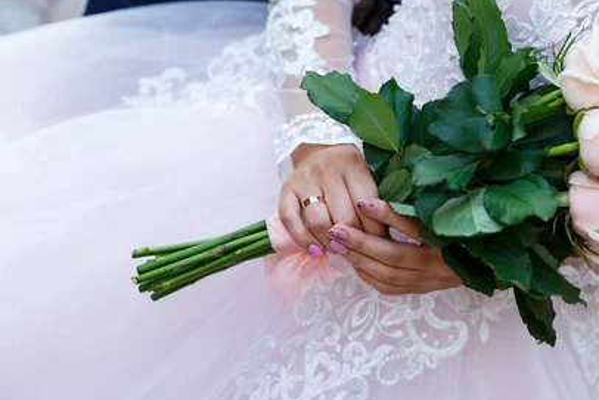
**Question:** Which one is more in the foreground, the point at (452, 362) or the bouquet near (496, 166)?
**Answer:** The bouquet near (496, 166).

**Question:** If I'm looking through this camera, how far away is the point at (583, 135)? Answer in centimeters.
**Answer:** Maybe 99.8 cm.

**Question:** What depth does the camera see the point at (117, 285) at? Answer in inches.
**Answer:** Roughly 45.7 in.

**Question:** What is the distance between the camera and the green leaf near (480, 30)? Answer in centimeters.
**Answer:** I'd say 108.4 cm.

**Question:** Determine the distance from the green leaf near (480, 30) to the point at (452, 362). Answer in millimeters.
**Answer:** I get 319 mm.

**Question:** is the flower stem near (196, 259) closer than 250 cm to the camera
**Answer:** yep

